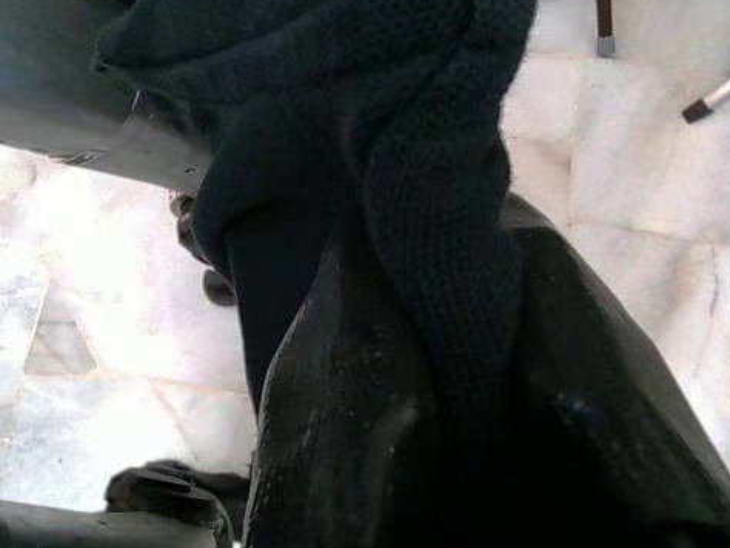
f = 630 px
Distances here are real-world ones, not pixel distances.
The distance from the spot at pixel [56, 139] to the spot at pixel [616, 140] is 778 mm.
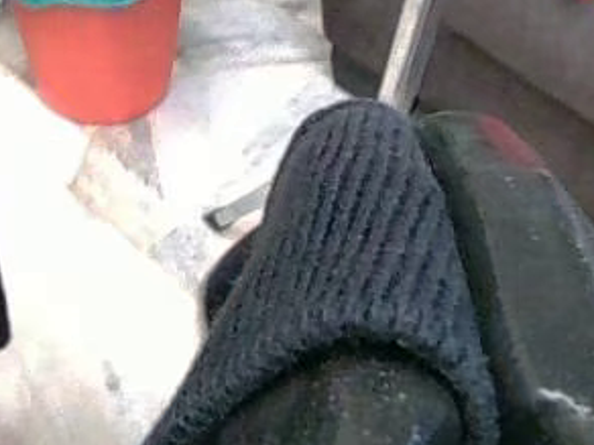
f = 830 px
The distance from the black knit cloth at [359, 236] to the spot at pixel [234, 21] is 1181 mm.
